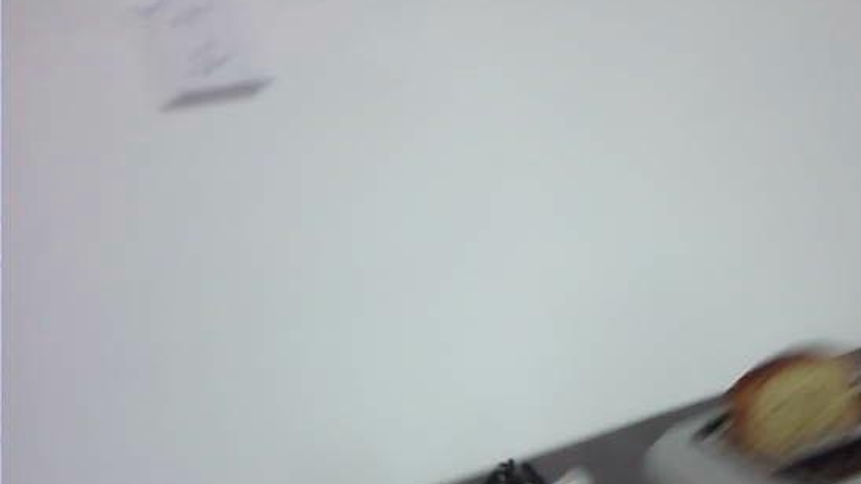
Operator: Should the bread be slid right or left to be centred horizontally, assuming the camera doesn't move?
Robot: left
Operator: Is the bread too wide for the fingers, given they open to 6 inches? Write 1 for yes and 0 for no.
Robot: 0
